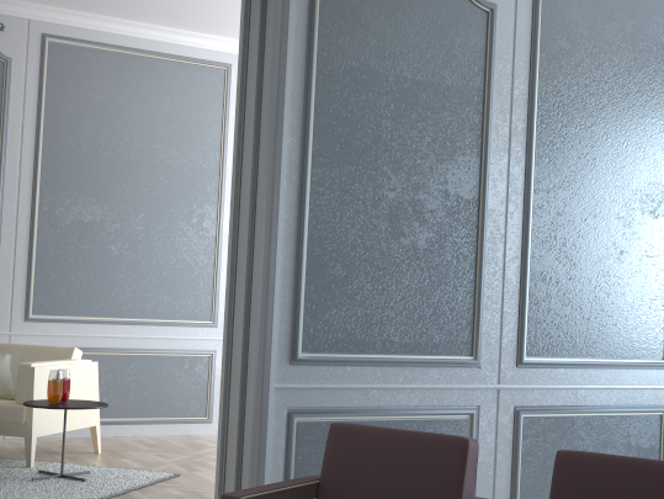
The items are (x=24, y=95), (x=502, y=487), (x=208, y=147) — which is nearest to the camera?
(x=502, y=487)

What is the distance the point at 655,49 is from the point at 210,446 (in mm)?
3826

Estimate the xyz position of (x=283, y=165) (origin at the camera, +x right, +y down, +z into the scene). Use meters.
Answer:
(-0.17, -0.30, 3.88)

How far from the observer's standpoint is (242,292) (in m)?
3.99

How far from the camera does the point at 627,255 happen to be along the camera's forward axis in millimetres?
4633

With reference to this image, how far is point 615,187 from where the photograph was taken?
461 cm

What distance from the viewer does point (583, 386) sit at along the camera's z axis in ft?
14.8

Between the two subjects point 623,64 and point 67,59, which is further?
point 67,59

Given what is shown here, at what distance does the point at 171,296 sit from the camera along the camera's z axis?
24.6 feet

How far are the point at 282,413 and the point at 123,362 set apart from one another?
3680 mm

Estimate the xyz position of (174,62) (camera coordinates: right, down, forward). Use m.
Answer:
(-1.07, -1.27, 7.55)

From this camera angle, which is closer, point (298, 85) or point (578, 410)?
point (298, 85)

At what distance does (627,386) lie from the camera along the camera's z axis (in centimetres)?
461

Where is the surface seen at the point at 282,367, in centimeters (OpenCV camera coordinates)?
(-17, 42, 388)

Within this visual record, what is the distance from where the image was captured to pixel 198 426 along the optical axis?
299 inches

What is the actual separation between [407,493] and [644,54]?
259 centimetres

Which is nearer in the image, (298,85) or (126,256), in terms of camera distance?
(298,85)

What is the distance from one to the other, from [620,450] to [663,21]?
6.19ft

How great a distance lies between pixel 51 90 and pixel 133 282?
53.1 inches

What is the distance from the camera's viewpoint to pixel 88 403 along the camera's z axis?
5668mm

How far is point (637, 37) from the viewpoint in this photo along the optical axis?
4678 millimetres

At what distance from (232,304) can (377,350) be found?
0.56 metres

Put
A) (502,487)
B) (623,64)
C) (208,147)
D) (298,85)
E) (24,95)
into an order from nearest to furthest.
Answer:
(298,85), (502,487), (623,64), (24,95), (208,147)
